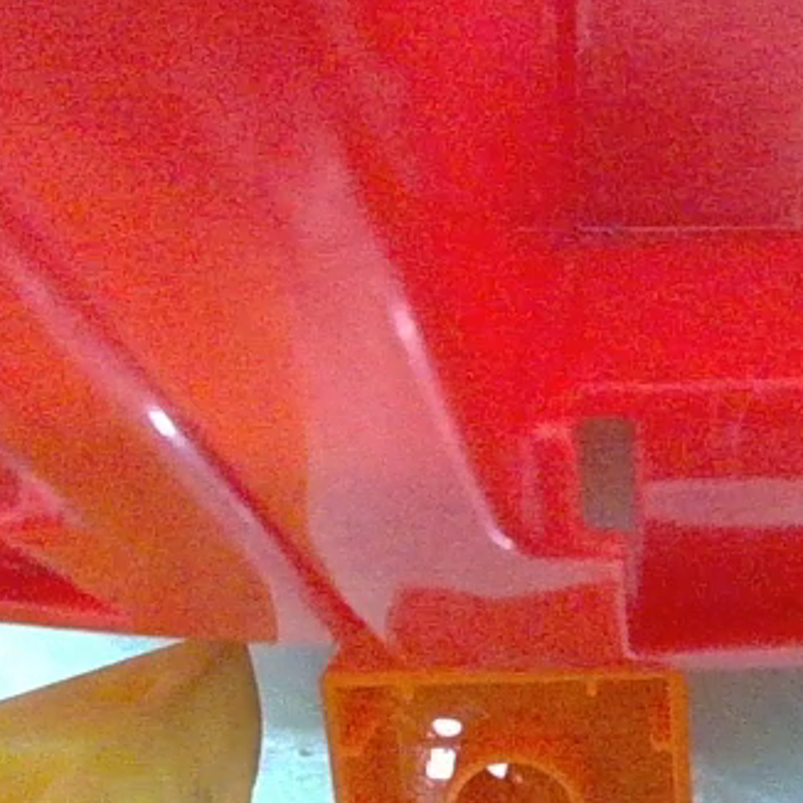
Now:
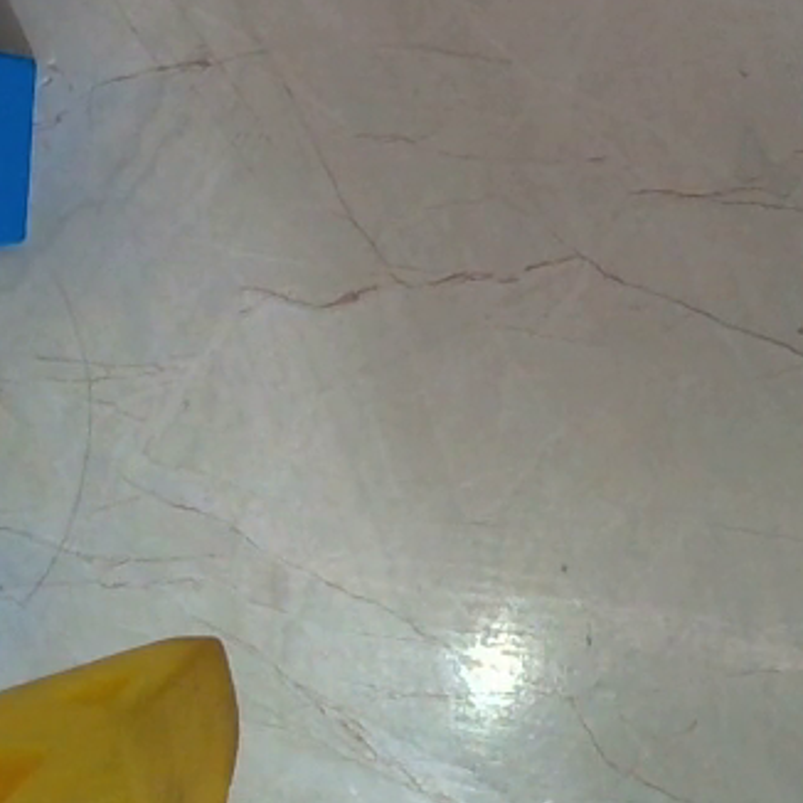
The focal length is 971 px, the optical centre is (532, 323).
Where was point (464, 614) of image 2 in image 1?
out of view
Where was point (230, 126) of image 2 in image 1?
out of view
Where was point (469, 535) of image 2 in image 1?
out of view
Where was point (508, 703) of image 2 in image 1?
out of view
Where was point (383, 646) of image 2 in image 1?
out of view
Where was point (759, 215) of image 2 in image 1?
out of view
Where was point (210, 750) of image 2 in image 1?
on the gripper
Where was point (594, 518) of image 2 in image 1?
out of view
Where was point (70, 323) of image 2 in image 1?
out of view
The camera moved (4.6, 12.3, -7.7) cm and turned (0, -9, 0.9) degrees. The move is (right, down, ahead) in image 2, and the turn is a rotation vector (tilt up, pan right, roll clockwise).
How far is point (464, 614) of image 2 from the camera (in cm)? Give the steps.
Match in image 1: out of view, so can't triangulate
Depth by eye: about 19.2 cm
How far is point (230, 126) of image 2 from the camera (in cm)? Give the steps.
Match in image 1: out of view, so can't triangulate
Depth by eye: about 18.9 cm
